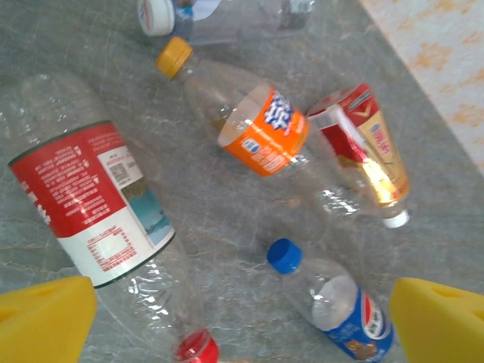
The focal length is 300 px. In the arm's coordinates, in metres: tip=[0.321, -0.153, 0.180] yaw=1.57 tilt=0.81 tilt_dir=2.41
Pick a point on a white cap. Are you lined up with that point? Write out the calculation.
White cap: pixel (155, 13)
Spot straight below the gripper: (142, 257)
Error right in the picture ≈ 0.011 m
Error up in the picture ≈ 0.181 m
Picture right, in the arm's axes = (cos(yaw), sin(yaw)) = (cos(1.57), sin(1.57)) = (0.001, 1.000)
Picture up, in the arm's axes = (-sin(yaw), cos(yaw)) = (-1.000, 0.001)
Move = error right × picture right + error up × picture up = 0.011 × (0.001, 1.000) + 0.181 × (-1.000, 0.001) = (-0.181, 0.011) m
Goal = tip + move = (0.321, -0.153) + (-0.181, 0.011) = (0.140, -0.142) m
Distance to move = √((-0.181)² + 0.011²) = 0.181 m
Lined up (within 0.02 m)? 0.181 ≥ 0.02, so no
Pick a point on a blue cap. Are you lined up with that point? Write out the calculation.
Blue cap: pixel (284, 255)
Spot straight below the gripper: (142, 257)
Error right in the picture ≈ 0.133 m
Error up in the picture ≈ -0.010 m
Picture right, in the arm's axes = (cos(yaw), sin(yaw)) = (cos(1.57), sin(1.57)) = (0.001, 1.000)
Picture up, in the arm's axes = (-sin(yaw), cos(yaw)) = (-1.000, 0.001)
Move = error right × picture right + error up × picture up = 0.133 × (0.001, 1.000) + (-0.010) × (-1.000, 0.001) = (0.010, 0.133) m
Goal = tip + move = (0.321, -0.153) + (0.010, 0.133) = (0.331, -0.020) m
Distance to move = √(0.010² + 0.133²) = 0.133 m
Lined up (within 0.02 m)? 0.133 ≥ 0.02, so no
